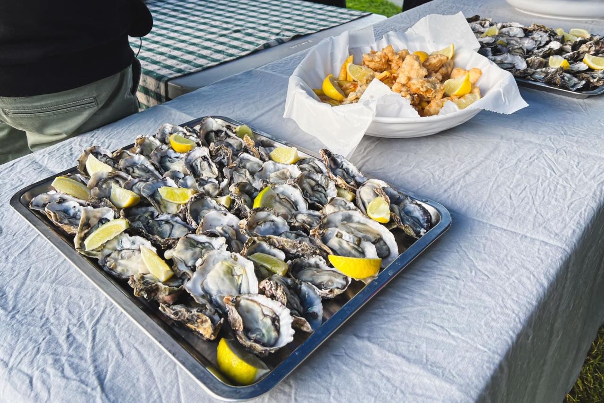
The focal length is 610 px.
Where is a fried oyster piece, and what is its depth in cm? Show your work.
Position in the image: (409, 72)
Edges: (393, 90), (419, 59)
Apparent size = √((419 - 393)² + (90 - 59)²) = 40 px
Actual size ≈ 7.2 cm
Depth = focal length · actual size / apparent size = 610 · 7.2 / 40 = 109.8 cm
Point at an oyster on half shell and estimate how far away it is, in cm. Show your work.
Position in the image: (221, 277)
Edges: (185, 285), (253, 271)
Apparent size = √((253 - 185)² + (285 - 271)²) = 69 px
Actual size ≈ 8.2 cm
Depth = focal length · actual size / apparent size = 610 · 8.2 / 69 = 72.5 cm
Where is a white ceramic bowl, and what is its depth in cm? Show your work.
Position in the image: (417, 124)
Edges: (367, 133), (480, 110)
Apparent size = √((480 - 367)² + (133 - 110)²) = 115 px
Actual size ≈ 19.4 cm
Depth = focal length · actual size / apparent size = 610 · 19.4 / 115 = 102.9 cm
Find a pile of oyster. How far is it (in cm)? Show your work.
Position in the image: (233, 229)
Edges: (30, 205), (420, 235)
Apparent size = √((420 - 30)² + (235 - 205)²) = 391 px
Actual size ≈ 51.6 cm
Depth = focal length · actual size / apparent size = 610 · 51.6 / 391 = 80.5 cm
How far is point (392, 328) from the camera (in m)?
0.72
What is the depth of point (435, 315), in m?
0.73
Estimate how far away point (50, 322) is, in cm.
72.4
